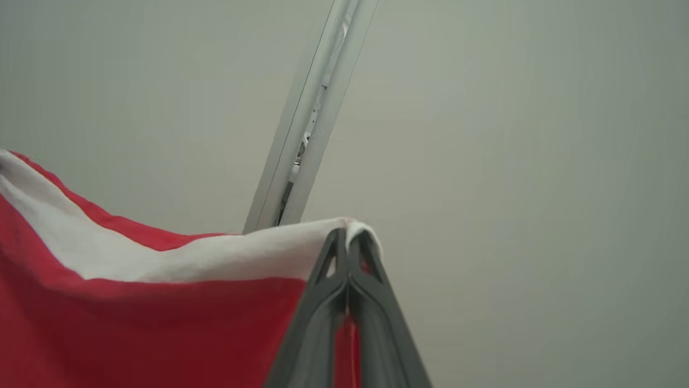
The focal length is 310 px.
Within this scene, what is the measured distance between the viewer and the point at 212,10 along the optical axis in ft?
1.701

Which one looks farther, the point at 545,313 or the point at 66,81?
the point at 66,81

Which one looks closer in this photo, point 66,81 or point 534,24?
point 534,24

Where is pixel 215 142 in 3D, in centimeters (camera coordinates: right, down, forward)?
(-20.5, -8.1, 49.0)

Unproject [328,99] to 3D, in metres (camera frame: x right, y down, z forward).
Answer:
(-0.024, -0.137, 0.456)

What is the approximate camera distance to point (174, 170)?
0.502m

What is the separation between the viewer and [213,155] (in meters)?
0.488

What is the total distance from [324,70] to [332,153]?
123mm

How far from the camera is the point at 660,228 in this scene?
0.340m

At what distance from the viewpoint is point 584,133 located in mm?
372

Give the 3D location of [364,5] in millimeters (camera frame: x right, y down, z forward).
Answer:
(29, -269, 453)

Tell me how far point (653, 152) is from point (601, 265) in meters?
0.146

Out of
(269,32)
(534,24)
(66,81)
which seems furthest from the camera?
(66,81)

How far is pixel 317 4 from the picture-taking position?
47.4 cm

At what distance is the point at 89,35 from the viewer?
583mm

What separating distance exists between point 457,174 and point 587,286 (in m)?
0.200

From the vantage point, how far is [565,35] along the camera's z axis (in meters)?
0.390

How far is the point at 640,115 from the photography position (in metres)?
0.359

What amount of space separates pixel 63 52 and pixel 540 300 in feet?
3.010

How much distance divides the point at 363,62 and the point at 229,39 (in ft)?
0.747

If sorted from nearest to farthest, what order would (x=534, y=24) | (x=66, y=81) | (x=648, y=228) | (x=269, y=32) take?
(x=648, y=228) < (x=534, y=24) < (x=269, y=32) < (x=66, y=81)

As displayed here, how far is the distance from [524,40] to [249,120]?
39.7 cm

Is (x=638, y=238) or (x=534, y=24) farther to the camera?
(x=534, y=24)
